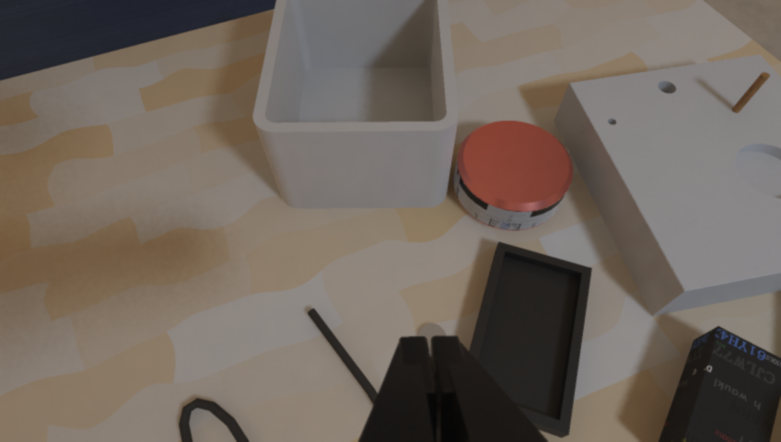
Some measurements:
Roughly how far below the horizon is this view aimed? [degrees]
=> 59
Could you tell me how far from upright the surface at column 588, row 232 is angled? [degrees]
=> 90
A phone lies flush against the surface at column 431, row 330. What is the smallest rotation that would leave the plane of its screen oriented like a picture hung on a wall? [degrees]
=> 90
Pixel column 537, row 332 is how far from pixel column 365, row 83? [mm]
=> 261
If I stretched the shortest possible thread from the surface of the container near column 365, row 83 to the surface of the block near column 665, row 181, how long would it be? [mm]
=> 98
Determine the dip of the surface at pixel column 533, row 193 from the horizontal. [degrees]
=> 0
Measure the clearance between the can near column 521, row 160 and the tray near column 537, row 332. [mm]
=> 16
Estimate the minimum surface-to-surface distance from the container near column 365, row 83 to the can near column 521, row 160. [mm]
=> 5
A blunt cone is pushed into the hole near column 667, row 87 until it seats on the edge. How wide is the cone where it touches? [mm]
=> 14
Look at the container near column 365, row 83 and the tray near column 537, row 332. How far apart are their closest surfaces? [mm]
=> 56
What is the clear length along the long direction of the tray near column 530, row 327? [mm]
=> 99
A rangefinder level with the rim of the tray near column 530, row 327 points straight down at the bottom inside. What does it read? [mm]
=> 8
